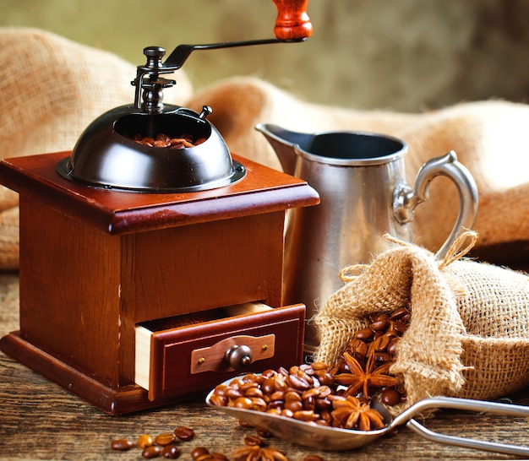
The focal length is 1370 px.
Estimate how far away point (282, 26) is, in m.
0.820
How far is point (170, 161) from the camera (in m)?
0.775
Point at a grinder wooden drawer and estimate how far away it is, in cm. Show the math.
Location: (209, 344)
Endpoints: (135, 365), (302, 326)
Size in pixels = sqrt((302 - 135)^2 + (365 - 326)^2) = 171 px
Physical size: about 9.7 cm
Depth = focal length * physical size / size in pixels = 1370 * 9.7 / 171 = 77.7 cm
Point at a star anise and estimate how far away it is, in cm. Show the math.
Location: (364, 376)
Endpoints: (335, 376), (396, 379)
Size in pixels = sqrt((396 - 335)^2 + (379 - 376)^2) = 61 px
Physical size: about 3.4 cm
Depth = focal length * physical size / size in pixels = 1370 * 3.4 / 61 = 76.4 cm
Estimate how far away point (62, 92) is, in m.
1.066
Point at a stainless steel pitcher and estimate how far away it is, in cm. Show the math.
Location: (353, 207)
Endpoints: (284, 269), (451, 151)
Size in pixels = sqrt((451 - 284)^2 + (269 - 151)^2) = 204 px
Physical size: about 12.7 cm
Depth = focal length * physical size / size in pixels = 1370 * 12.7 / 204 = 85.3 cm
